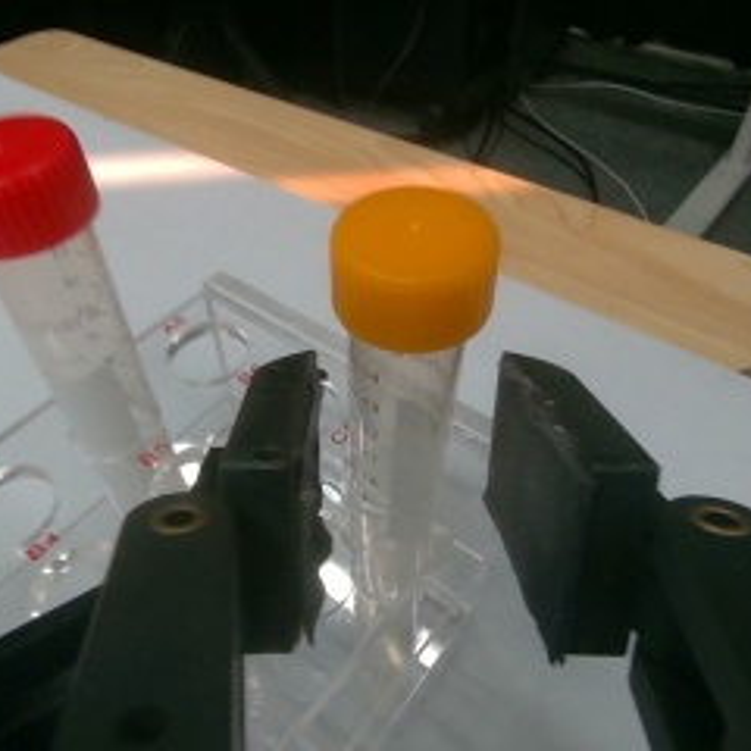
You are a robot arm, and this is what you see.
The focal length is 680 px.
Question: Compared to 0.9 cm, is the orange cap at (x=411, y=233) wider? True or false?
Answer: True.

